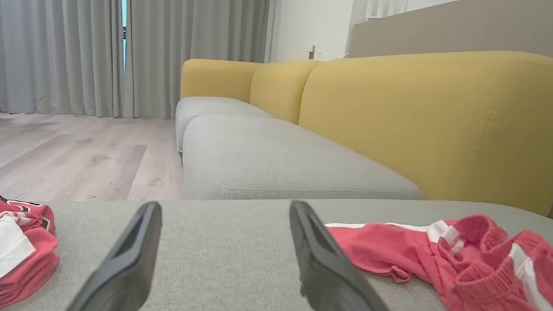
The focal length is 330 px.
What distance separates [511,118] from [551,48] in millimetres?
357

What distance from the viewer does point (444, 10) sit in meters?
1.41

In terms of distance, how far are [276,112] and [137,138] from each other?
1.24 metres

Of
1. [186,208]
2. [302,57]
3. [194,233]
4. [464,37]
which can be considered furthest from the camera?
[302,57]

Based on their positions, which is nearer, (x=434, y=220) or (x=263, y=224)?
(x=263, y=224)

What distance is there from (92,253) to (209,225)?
14.5 cm

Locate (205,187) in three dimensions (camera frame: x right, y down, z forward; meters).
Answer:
(-0.167, 0.075, 0.758)

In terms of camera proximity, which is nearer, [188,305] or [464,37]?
[188,305]

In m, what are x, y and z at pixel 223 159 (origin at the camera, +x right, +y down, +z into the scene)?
(-0.142, 0.010, 0.871)

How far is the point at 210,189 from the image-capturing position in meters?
0.74

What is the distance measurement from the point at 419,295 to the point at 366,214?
0.20m

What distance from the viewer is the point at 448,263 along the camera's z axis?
1.076 feet

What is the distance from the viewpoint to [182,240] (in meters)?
0.36

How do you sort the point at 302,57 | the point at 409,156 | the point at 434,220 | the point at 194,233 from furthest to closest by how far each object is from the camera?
the point at 302,57, the point at 409,156, the point at 434,220, the point at 194,233

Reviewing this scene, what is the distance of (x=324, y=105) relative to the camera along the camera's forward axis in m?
1.59

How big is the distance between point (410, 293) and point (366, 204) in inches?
10.03

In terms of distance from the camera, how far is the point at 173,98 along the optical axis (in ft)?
12.27

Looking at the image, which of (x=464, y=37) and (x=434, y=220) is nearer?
(x=434, y=220)

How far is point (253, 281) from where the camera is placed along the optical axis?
12.03 inches

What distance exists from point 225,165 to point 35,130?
257.2cm

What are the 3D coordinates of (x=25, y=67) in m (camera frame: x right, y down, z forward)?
(-2.689, -0.973, 3.199)

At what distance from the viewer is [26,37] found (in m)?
3.15

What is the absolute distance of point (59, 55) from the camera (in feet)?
10.75
